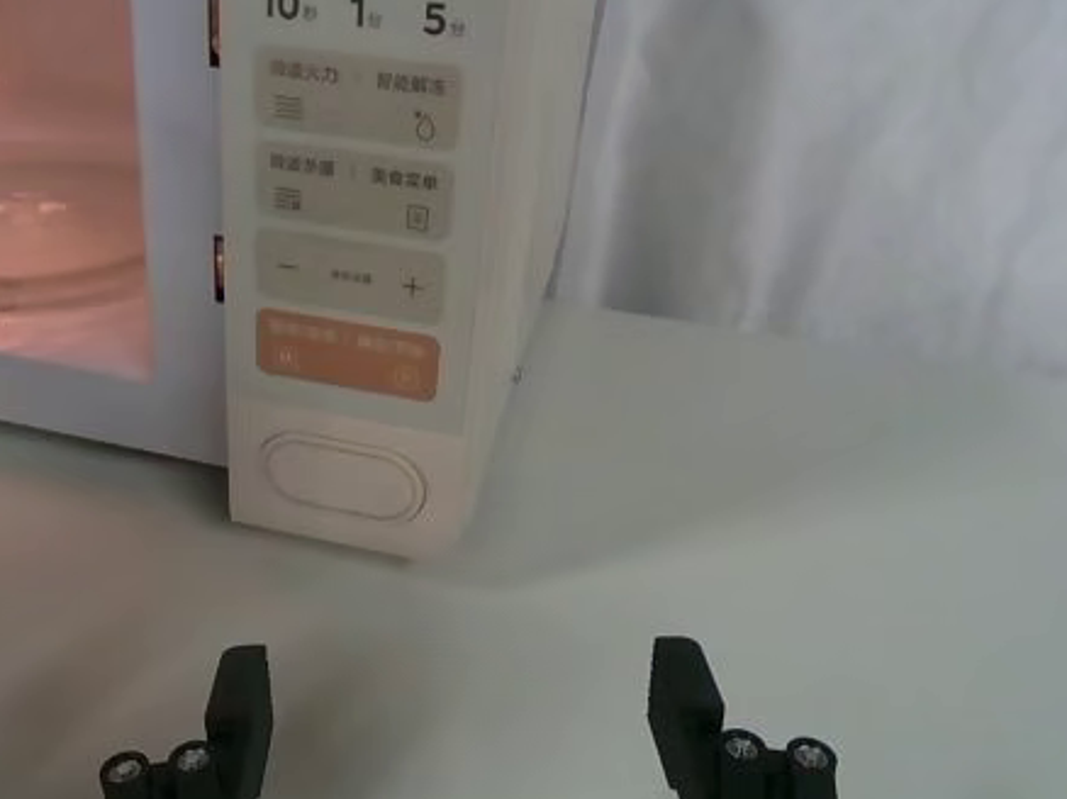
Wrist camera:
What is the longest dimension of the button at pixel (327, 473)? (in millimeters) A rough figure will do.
55 millimetres
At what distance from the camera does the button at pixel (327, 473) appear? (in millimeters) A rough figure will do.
321 millimetres
